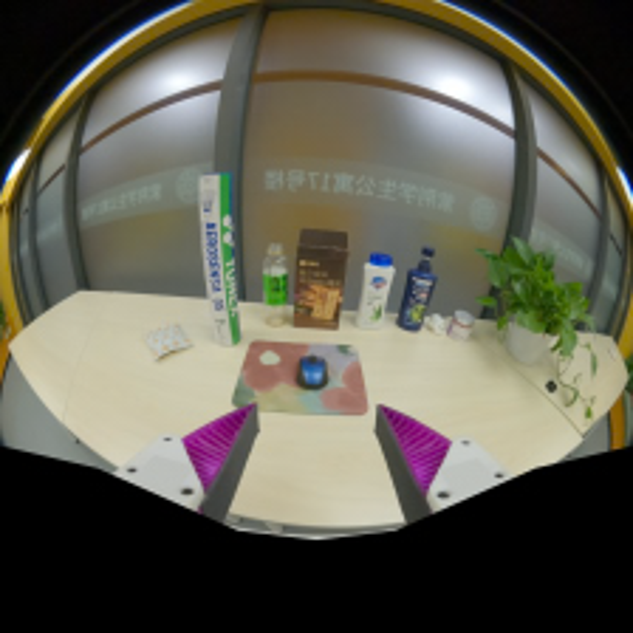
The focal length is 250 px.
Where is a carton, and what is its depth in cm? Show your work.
Position in the image: (320, 255)
Edge pixels: (298, 277), (343, 281)
Apparent size = √((343 - 298)² + (281 - 277)²) = 45 px
Actual size ≈ 10.6 cm
Distance from the camera = focal length · actual size / apparent size = 250 · 10.6 / 45 = 58.9 cm
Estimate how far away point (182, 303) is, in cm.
72.4
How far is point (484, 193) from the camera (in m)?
0.605
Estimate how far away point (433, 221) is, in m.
0.683
